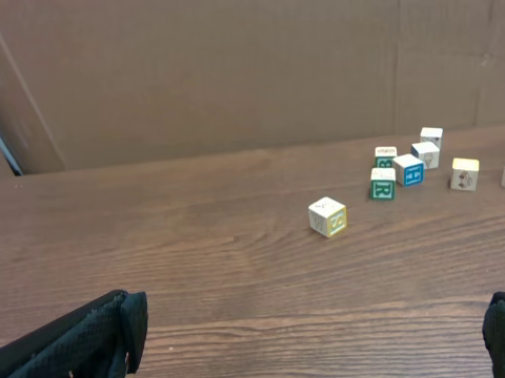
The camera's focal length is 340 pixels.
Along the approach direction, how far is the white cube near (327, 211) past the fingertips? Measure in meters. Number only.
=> 0.259
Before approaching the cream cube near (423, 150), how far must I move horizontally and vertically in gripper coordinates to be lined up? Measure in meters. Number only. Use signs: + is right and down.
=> +0.172, +0.091
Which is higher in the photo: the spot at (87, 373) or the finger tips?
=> the finger tips
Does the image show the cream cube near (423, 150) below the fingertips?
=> no
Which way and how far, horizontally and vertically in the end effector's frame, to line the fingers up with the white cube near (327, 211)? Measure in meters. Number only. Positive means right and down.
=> +0.028, +0.116
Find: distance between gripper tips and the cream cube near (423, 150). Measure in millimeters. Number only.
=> 436
